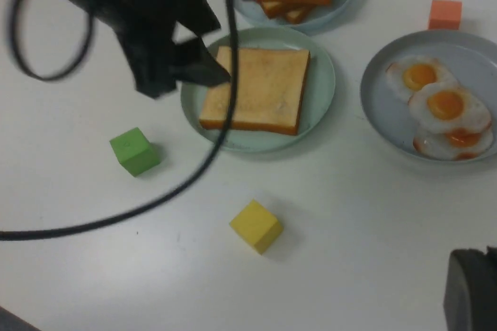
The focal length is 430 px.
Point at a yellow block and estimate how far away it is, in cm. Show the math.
Position in the image: (255, 225)
Opposite edges: (242, 211), (272, 241)
Size in the image = sqrt((272 - 242)**2 + (241 - 211)**2) = 42 px
True size ~ 4.3 cm
Depth = focal length * true size / size in the image = 430 * 4.3 / 42 = 44.0 cm
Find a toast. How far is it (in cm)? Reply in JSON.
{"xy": [272, 67], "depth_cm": 52.0}
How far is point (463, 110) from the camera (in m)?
0.47
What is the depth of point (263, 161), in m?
0.49
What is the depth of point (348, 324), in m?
0.40
